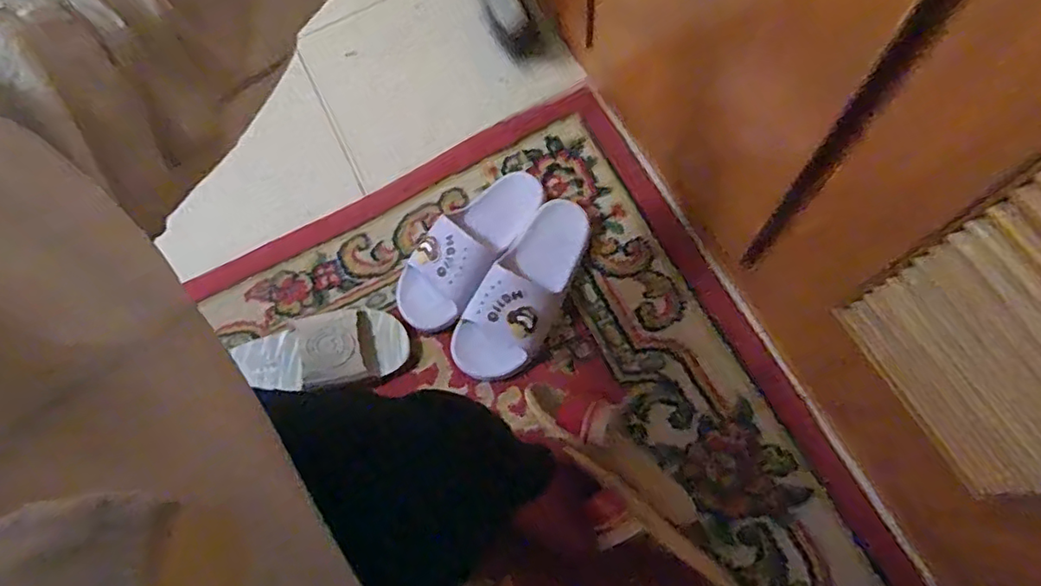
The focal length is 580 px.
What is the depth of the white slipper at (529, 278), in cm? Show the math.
Edges: (575, 202), (475, 378)
True size across the line of sight ~ 26.5 cm
Size in pixels = sqrt((575 - 475)**2 + (378 - 202)**2) = 202 px
Distance = focal length * true size / size in pixels = 580 * 26.5 / 202 = 76.1 cm
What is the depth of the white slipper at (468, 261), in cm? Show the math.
Edges: (526, 172), (410, 325)
True size across the line of sight ~ 26.1 cm
Size in pixels = sqrt((526 - 410)**2 + (325 - 172)**2) = 192 px
Distance = focal length * true size / size in pixels = 580 * 26.1 / 192 = 78.8 cm
